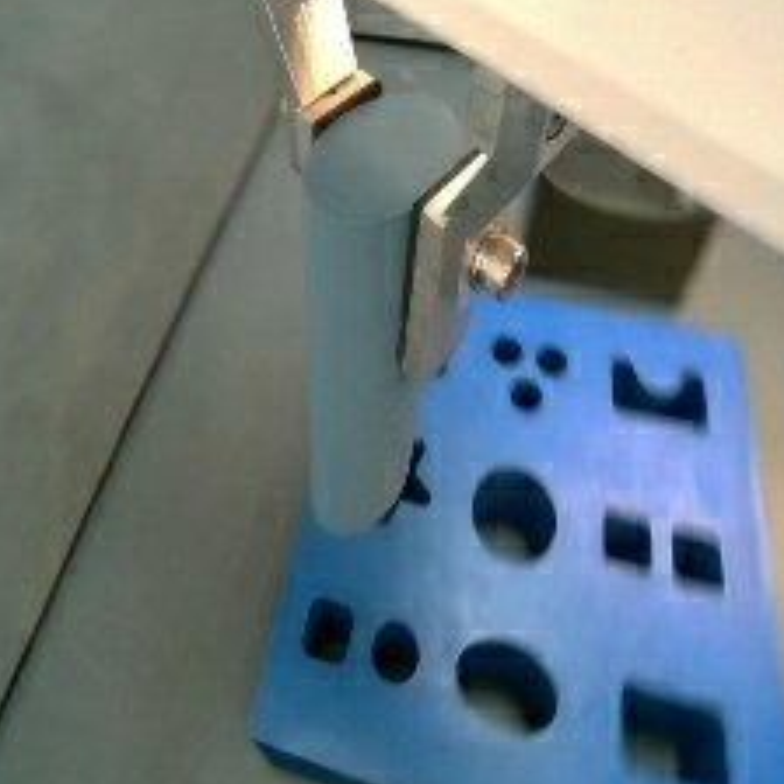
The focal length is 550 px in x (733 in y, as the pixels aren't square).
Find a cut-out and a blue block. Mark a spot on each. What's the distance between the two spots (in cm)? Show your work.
Cut-out: at (684, 404), depth ≈ 32.2 cm
Blue block: at (572, 645), depth ≈ 25.3 cm
Gap across the image ≈ 12.7 cm
Depth gap = 32.2 - 25.3 = 6.9 cm
Total distance = sqrt(gap across the image^2 + depth gap^2) = sqrt(12.7^2 + 6.9^2) = 14.5 cm
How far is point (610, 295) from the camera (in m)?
0.412
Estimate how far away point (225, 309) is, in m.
0.431
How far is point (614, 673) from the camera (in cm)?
24.7
